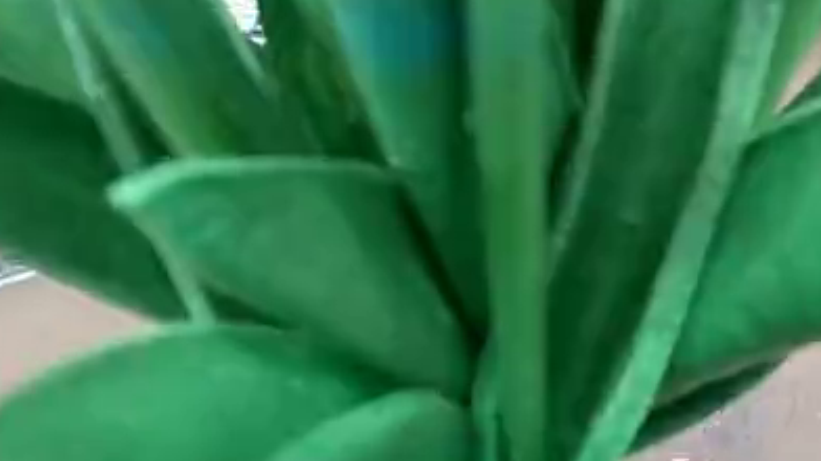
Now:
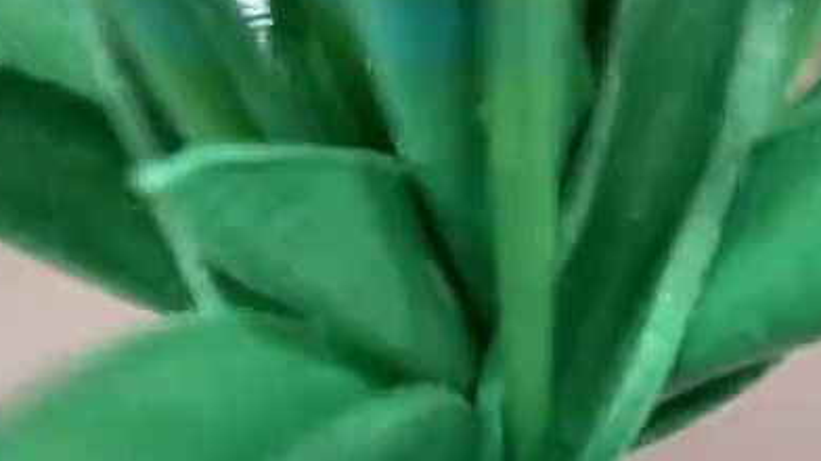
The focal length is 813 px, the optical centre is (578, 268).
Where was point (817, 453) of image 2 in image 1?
out of view
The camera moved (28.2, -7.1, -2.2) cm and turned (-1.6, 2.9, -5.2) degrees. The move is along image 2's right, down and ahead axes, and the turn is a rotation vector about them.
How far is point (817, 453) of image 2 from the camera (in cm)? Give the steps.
In image 1: out of view, so can't triangulate
Depth by eye ≈ 67.3 cm
